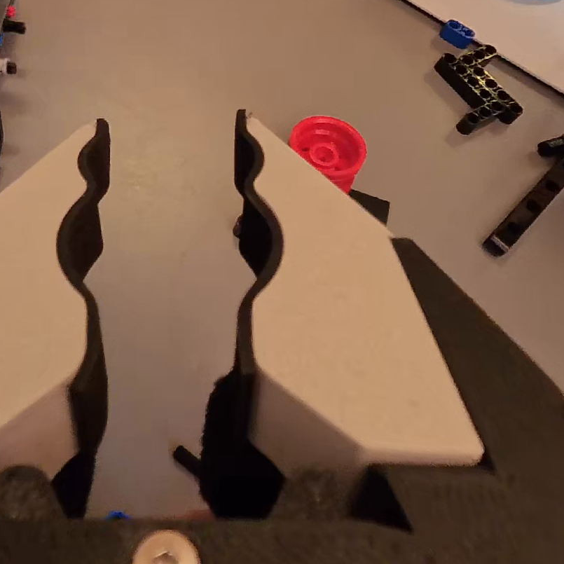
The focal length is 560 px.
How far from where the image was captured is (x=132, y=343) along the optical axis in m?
0.200

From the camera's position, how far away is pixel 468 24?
29.9cm

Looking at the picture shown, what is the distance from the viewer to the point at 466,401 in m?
0.078

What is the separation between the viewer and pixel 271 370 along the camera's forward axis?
0.076 metres

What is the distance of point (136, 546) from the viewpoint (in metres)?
0.055

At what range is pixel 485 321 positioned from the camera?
8.8 cm

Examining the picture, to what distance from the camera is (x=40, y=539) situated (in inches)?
2.08
